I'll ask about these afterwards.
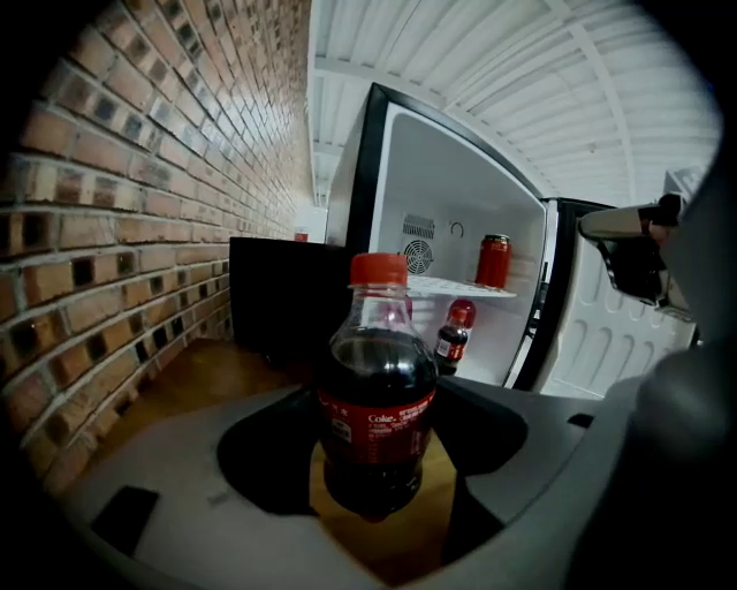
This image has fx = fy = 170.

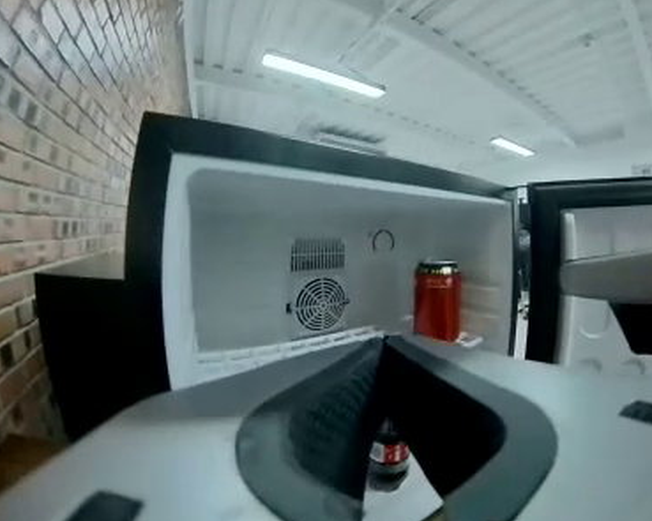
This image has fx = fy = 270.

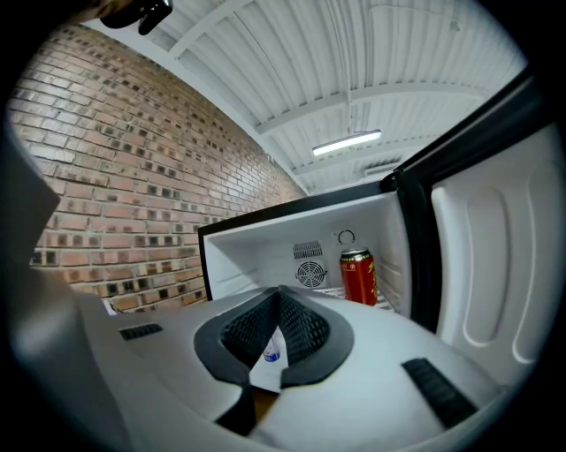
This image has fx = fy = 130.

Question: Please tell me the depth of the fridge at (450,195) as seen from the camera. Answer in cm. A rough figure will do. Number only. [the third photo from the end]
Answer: 31

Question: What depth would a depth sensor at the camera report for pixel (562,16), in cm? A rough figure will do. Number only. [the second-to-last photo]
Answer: 92

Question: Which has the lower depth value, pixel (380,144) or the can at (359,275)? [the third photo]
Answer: can at (359,275)

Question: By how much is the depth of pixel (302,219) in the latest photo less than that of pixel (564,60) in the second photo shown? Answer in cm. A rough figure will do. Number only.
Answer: 113

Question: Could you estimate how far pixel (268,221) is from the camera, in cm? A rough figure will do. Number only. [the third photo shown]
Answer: 22

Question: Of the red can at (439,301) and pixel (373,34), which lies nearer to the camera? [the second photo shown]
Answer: red can at (439,301)

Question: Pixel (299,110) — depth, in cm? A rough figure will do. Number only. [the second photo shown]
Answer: 296

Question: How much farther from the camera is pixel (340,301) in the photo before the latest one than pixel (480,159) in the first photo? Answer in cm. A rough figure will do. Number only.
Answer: 24

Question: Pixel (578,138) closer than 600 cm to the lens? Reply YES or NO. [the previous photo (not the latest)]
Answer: YES

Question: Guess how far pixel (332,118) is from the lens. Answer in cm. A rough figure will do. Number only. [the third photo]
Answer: 161

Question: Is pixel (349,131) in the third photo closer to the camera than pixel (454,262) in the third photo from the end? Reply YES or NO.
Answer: NO

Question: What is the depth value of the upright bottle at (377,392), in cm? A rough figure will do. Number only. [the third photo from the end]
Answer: 7

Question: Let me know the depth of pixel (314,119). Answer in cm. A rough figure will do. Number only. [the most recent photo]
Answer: 162

